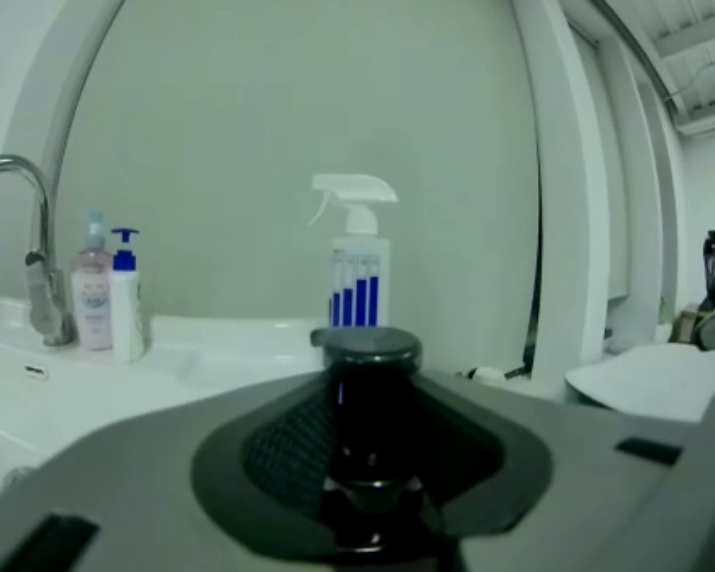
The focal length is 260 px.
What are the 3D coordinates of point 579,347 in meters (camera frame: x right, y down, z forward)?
(0.787, 0.248, 0.739)

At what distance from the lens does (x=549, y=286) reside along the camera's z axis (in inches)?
33.60

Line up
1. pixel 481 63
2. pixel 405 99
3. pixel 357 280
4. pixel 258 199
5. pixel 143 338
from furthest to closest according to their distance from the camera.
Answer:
pixel 481 63, pixel 405 99, pixel 258 199, pixel 143 338, pixel 357 280

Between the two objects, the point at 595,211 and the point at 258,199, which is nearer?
the point at 258,199

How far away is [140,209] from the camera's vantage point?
469 millimetres

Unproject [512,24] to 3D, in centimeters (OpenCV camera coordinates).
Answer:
(72.3, -120.1, 69.7)

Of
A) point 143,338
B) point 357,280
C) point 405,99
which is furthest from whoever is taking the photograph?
point 405,99

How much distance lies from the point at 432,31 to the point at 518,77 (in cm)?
44.8

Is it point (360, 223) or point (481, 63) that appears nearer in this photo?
point (360, 223)

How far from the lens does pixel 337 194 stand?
0.799 ft

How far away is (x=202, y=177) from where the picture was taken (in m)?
0.502

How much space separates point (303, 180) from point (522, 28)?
130.9cm

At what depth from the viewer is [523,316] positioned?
89.8 cm

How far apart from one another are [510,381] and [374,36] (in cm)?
134.5

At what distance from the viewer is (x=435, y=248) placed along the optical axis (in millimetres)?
714

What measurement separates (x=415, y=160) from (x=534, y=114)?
2.274 ft

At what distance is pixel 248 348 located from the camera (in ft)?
1.205

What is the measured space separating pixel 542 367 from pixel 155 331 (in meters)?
1.207

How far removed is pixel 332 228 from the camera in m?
0.611

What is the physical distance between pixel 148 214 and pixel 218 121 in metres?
0.270

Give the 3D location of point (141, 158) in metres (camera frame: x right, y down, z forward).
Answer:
(-0.506, -0.274, 0.449)

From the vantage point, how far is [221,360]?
13.36 inches

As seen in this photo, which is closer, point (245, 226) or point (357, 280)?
point (357, 280)
